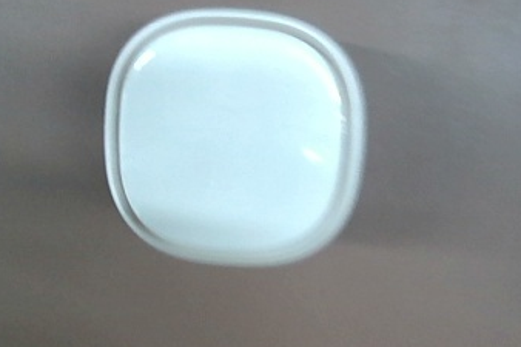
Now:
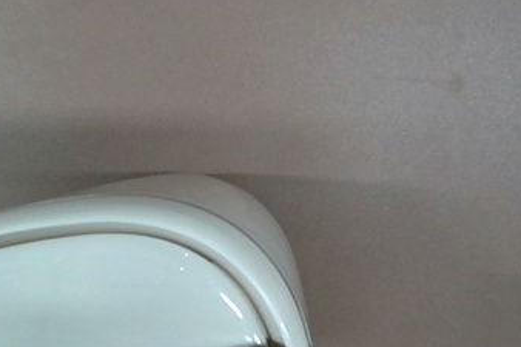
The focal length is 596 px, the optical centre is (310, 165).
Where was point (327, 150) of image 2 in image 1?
[378, 31]
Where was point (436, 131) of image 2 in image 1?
[454, 28]
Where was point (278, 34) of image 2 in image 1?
out of view
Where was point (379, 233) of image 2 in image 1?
[406, 94]
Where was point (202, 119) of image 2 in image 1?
out of view
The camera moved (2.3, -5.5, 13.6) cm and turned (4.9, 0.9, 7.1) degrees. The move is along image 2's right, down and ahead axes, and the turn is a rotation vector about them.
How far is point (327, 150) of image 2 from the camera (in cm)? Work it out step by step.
Same point in image 1: (378, 31)
Lens distortion: small
Corrected for the turn = (378, 31) rotated by (-4.9, -0.9, -7.1) degrees = (354, 77)
Disparity in y = 77 − 150 = -73 px
Pixels from centre = 77 − 165 = -88 px
Depth = (focal length × move down − pixels from centre × move ahead) / disparity = (596 × (-5.5) − (-88) × 13.6) / (-73) = (-3278 − (-1196.8)) / (-73) = -2081.2 / (-73) = 28.5 cm
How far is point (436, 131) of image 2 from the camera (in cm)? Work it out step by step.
Same point in image 1: (454, 28)
Lens distortion: small
Corrected for the turn = (454, 28) rotated by (-4.9, -0.9, -7.1) degrees = (427, 65)
Disparity in y = 65 − 131 = -66 px
Pixels from centre = 65 − 165 = -100 px
Depth = (focal length × move down − pixels from centre × move ahead) / disparity = (596 × (-5.5) − (-100) × 13.6) / (-66) = (-3278 − (-1360)) / (-66) = -1918 / (-66) = 29.1 cm
